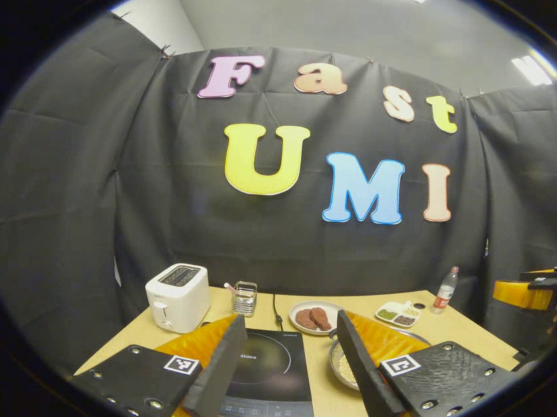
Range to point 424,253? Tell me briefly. Measured from the camera, point 424,253 is 85.8 cm away.
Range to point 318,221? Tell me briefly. Measured from the camera, point 318,221 is 87.3 cm away.
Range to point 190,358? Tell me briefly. Measured from the camera, point 190,358 is 7.8 cm away.
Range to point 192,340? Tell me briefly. Measured from the camera, point 192,340 is 9.8 cm away.
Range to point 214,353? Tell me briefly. Measured from the camera, point 214,353 is 8.6 cm away.
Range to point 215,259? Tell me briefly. Measured from the camera, point 215,259 is 88.7 cm away.
